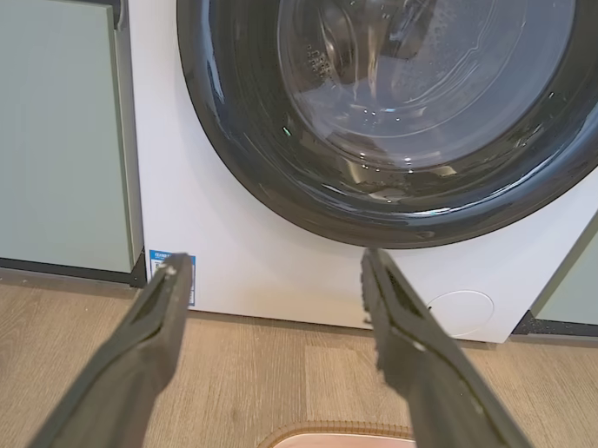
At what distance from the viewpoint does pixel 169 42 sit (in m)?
0.43

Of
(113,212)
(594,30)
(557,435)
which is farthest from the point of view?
(557,435)

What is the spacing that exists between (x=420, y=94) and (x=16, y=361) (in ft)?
2.18

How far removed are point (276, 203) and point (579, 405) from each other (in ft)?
2.01

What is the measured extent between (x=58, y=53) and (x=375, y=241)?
0.43 meters

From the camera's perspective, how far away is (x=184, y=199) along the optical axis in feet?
1.82

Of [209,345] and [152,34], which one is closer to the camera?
[152,34]

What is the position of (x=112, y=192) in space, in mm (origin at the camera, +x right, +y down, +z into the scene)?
(-250, -43, 563)

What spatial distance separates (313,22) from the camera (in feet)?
1.44

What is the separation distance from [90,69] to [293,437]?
448 mm

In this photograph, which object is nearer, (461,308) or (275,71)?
(275,71)

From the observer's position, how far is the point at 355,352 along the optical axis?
71.0 cm

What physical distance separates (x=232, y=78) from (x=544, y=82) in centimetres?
33.5

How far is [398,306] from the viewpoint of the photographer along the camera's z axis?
0.09 meters

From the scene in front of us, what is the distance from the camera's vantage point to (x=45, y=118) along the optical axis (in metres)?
0.50

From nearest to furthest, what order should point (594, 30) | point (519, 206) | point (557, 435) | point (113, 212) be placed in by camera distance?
point (594, 30)
point (519, 206)
point (113, 212)
point (557, 435)

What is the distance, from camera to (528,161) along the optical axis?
0.49 m

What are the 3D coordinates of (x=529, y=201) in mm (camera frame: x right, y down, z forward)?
(274, -27, 510)

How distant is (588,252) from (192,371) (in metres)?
0.61

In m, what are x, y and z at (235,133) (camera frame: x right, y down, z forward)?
(-0.071, -0.101, 0.469)

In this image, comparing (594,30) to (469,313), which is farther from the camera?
(469,313)

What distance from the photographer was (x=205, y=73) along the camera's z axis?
16.74 inches

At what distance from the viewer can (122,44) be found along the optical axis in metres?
0.44
